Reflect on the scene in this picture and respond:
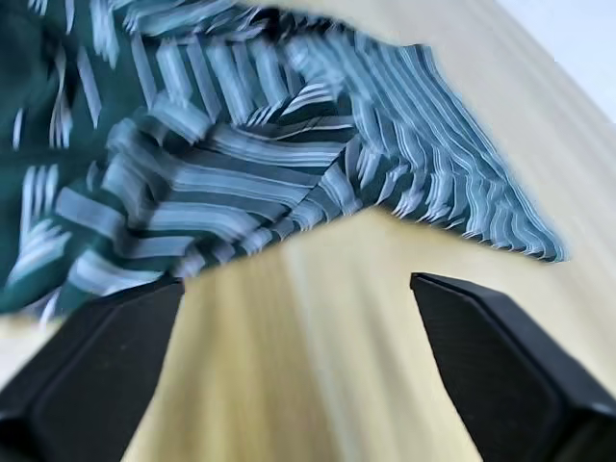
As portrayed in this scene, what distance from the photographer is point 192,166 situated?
172 millimetres

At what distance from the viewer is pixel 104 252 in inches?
5.00

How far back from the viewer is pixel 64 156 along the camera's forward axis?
143 millimetres

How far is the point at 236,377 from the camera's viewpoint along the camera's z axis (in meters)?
0.135

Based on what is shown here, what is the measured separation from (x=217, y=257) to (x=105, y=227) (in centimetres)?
5.1

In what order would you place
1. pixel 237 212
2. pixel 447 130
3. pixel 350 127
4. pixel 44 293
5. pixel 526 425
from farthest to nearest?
pixel 447 130, pixel 350 127, pixel 237 212, pixel 44 293, pixel 526 425

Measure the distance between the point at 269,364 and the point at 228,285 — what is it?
0.045m

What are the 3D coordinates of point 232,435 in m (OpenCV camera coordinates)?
(-0.032, 0.079, 0.124)

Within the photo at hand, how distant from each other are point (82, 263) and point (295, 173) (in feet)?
0.418

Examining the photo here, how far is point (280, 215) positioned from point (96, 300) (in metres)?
0.121

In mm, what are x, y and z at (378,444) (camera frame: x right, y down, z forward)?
(34, 94, 140)

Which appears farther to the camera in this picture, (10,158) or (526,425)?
(10,158)

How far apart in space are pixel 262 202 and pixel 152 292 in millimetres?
108

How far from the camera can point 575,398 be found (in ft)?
0.142

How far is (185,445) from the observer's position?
0.384 ft

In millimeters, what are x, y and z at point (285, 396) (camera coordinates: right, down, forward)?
(-10, 70, 138)

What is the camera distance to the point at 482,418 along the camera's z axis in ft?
0.211

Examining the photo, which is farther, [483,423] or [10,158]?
[10,158]

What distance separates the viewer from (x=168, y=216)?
15.2cm

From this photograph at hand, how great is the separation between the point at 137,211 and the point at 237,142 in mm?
78

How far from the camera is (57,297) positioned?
0.380 ft

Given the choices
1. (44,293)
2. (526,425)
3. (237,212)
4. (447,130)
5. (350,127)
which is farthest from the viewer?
(447,130)
